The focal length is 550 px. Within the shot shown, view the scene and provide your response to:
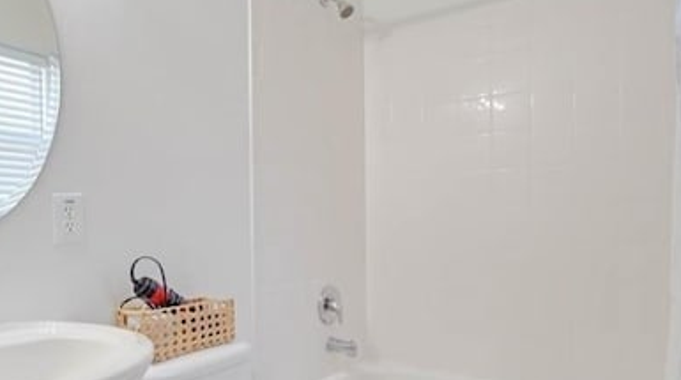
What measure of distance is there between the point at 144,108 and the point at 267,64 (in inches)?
22.0

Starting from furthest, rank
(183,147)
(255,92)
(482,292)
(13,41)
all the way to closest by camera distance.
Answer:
(482,292) → (255,92) → (183,147) → (13,41)

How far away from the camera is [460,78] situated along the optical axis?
7.30 feet

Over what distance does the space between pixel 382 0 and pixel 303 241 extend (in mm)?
1124

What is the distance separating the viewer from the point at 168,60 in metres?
1.51

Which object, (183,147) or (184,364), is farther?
(183,147)

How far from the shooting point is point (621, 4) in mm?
1938

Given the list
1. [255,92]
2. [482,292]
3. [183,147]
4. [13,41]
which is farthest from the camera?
[482,292]

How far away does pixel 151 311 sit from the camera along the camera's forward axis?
1.25 meters

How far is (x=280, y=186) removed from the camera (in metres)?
1.90

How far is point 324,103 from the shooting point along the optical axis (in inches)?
85.5

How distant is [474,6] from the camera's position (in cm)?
221

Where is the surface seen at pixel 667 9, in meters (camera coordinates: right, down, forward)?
(1.06, -0.58, 1.85)

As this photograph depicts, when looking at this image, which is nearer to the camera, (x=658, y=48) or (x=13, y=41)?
(x=13, y=41)

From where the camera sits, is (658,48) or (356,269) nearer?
(658,48)

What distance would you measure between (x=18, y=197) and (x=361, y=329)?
155cm

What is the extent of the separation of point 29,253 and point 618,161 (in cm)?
182

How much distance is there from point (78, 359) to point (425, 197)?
1548 millimetres

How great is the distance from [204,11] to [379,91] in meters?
0.97

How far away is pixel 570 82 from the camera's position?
201 centimetres

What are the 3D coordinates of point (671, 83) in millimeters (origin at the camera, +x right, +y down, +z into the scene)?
(1073, -341, 1839)

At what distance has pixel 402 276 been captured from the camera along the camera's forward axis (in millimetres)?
2329

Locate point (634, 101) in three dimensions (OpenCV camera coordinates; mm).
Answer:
(990, -294, 1903)
